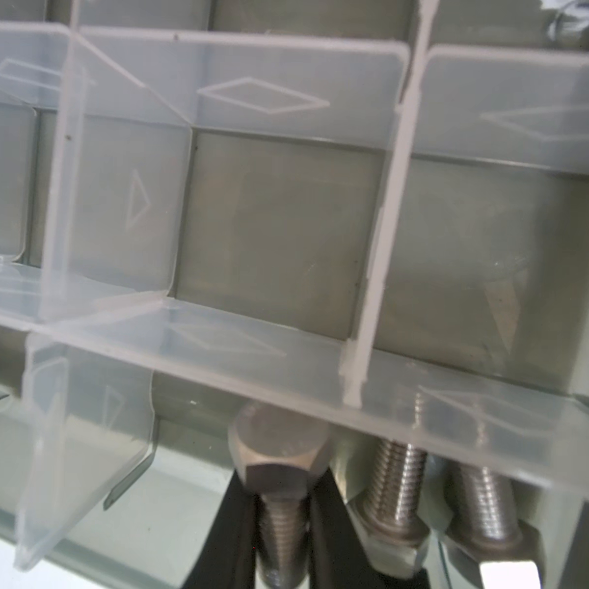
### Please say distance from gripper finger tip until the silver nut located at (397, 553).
40 millimeters

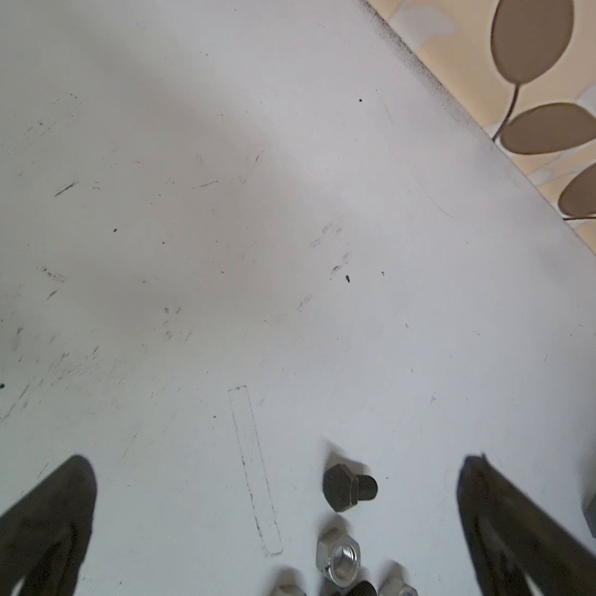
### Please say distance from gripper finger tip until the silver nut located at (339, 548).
165 millimeters

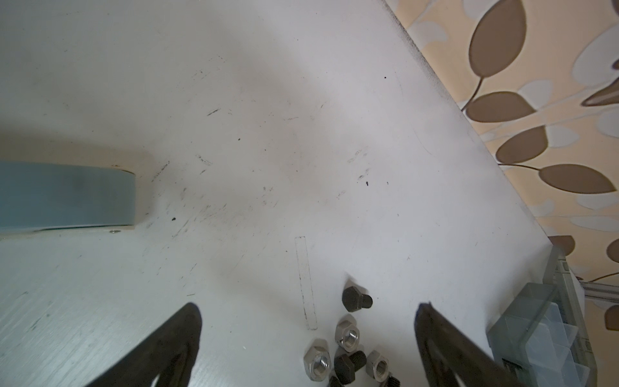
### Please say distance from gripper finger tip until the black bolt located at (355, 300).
157 millimeters

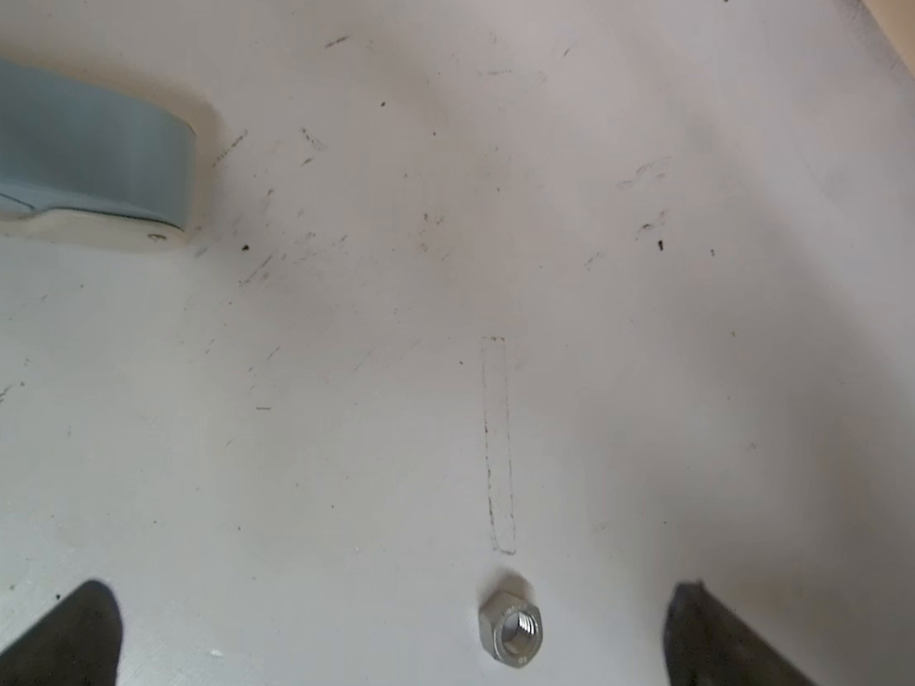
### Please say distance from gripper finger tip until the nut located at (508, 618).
165 millimeters

